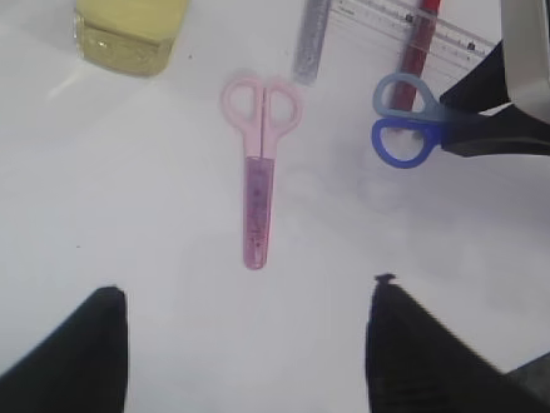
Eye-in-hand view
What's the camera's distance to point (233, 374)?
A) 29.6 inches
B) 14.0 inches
B

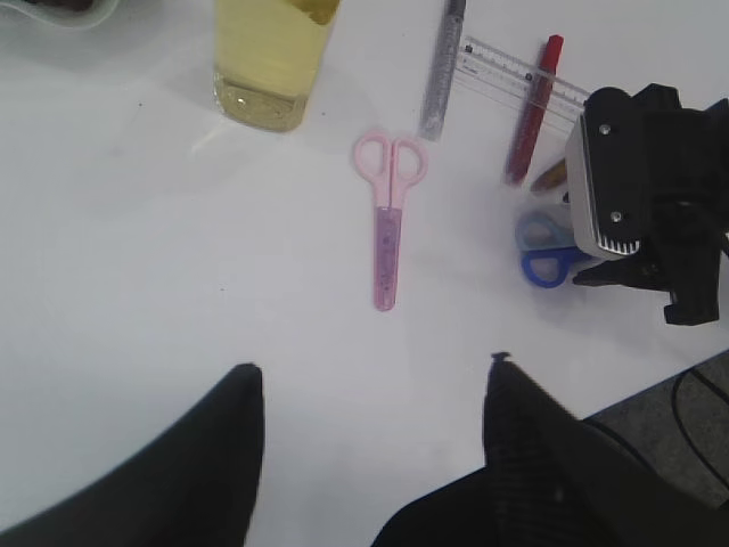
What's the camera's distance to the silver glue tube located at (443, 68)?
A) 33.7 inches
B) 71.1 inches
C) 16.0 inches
C

